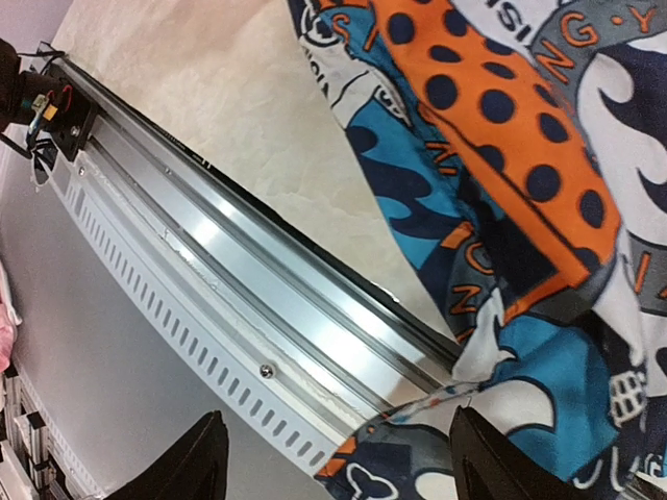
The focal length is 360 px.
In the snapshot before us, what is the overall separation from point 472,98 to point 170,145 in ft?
0.753

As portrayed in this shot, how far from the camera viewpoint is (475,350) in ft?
0.537

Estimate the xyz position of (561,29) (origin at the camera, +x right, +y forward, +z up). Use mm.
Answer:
(105, 120, 102)

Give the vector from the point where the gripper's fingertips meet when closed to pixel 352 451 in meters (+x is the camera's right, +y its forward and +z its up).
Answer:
(0.006, 0.045, -0.036)

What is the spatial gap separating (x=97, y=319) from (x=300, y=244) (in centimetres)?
23.9

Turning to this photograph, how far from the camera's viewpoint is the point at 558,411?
104mm

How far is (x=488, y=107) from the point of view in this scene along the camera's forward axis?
0.102m

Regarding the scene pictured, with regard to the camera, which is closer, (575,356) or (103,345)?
(575,356)

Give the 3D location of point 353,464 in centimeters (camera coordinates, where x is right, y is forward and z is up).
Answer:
(0.8, 13.4, -9.3)

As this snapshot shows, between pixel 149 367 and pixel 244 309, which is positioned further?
pixel 149 367

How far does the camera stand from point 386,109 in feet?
0.555

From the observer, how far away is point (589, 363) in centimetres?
10.4

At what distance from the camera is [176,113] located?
247mm

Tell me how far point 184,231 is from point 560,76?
0.822 feet

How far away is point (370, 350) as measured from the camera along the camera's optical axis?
0.199 metres

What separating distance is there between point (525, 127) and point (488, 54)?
3.5 cm

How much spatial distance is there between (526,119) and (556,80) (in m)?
0.055

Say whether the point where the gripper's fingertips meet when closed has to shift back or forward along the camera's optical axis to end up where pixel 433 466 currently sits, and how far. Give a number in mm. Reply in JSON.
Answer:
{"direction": "forward", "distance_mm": 21}

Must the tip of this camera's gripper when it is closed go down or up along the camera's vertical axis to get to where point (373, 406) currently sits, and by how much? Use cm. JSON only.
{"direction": "down", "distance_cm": 4.2}

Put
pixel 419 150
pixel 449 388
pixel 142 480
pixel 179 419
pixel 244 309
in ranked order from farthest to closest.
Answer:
pixel 179 419 > pixel 244 309 > pixel 419 150 > pixel 449 388 > pixel 142 480

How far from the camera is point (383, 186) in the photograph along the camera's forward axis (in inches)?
6.98

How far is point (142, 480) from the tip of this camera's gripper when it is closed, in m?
0.056

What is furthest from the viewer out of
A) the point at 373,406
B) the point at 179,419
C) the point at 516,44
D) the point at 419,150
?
the point at 179,419

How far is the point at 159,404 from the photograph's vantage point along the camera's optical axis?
0.265 meters

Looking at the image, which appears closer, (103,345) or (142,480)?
(142,480)

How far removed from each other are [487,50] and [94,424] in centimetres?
48.9

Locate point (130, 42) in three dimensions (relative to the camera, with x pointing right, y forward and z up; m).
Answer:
(-0.204, 0.272, 0.206)
